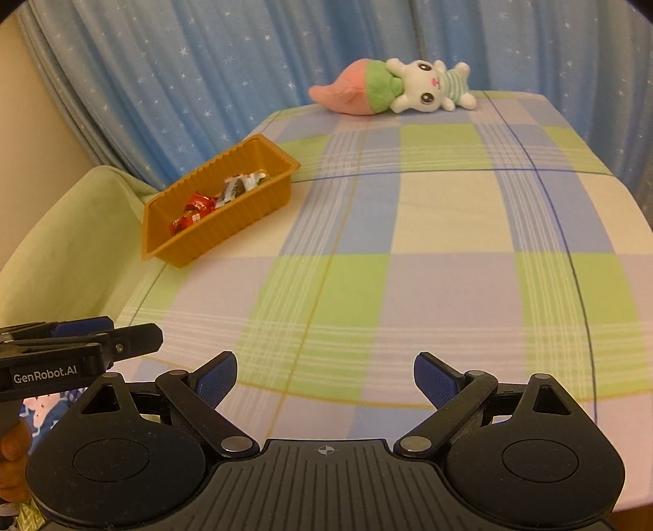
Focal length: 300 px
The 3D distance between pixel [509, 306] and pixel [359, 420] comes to 179 millimetres.
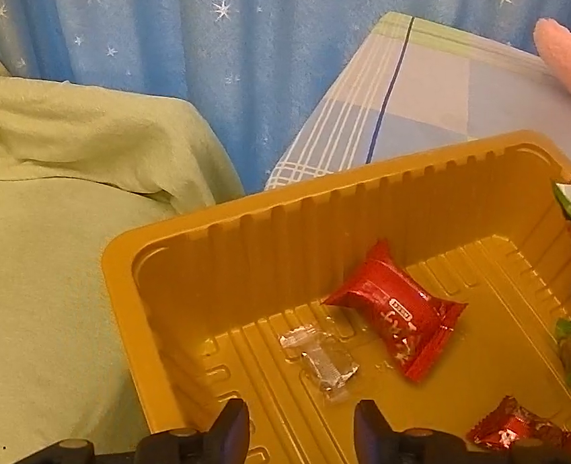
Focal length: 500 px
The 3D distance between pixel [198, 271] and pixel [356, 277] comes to 78 millimetres.
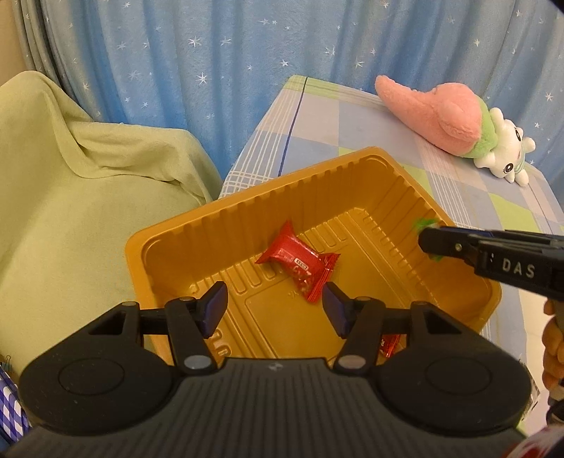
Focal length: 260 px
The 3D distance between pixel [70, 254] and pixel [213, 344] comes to 657 millimetres.
